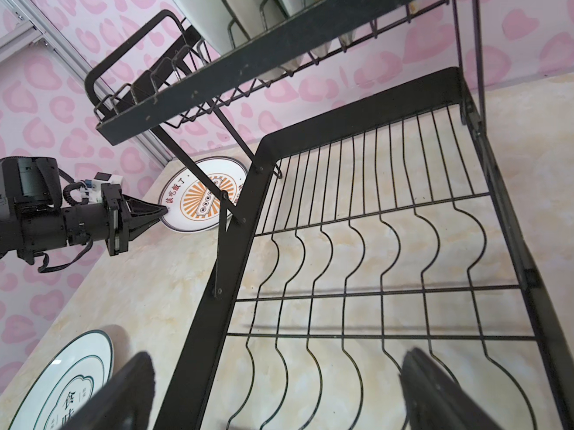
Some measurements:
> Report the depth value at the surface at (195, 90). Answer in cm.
18.0 centimeters
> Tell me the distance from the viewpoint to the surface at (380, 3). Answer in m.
0.131 meters
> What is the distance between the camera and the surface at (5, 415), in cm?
48.7 centimeters
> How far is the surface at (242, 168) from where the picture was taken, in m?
0.579 meters
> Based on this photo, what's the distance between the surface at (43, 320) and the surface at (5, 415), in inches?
7.9 inches
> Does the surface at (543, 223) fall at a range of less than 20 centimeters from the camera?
nope
